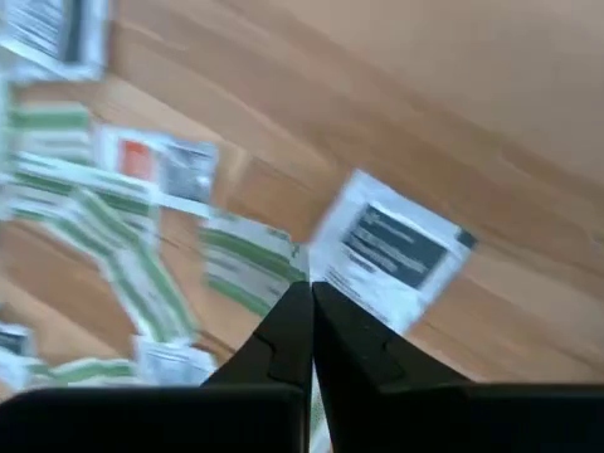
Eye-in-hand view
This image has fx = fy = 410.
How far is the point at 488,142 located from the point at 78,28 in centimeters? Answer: 16.2 cm.
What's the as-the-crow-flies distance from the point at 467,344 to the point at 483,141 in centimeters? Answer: 7.7 cm.
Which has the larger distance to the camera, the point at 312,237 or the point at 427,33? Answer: The point at 312,237.
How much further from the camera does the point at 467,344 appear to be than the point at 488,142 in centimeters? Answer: 2.2 cm.
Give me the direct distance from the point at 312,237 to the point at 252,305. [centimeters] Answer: 4.3 cm.
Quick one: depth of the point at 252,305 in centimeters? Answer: 18.0 cm.
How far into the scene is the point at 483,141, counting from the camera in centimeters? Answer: 14.1 cm.
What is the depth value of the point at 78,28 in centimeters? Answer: 15.9 cm.
